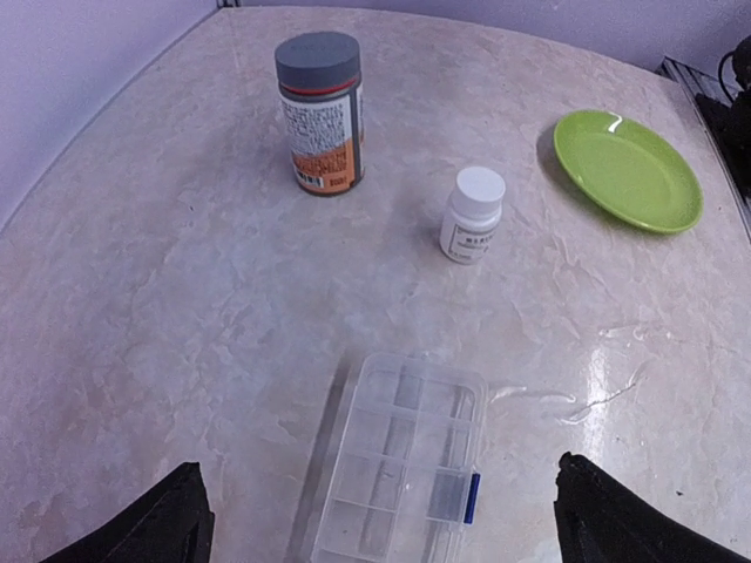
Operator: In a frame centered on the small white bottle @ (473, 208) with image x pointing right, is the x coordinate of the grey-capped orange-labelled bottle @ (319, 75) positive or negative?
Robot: negative
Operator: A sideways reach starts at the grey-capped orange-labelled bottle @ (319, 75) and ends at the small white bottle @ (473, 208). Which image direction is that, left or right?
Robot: right
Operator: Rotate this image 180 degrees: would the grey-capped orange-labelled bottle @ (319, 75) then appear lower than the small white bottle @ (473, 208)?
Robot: yes
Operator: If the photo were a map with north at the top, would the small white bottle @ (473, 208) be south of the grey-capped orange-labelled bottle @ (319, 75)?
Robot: yes
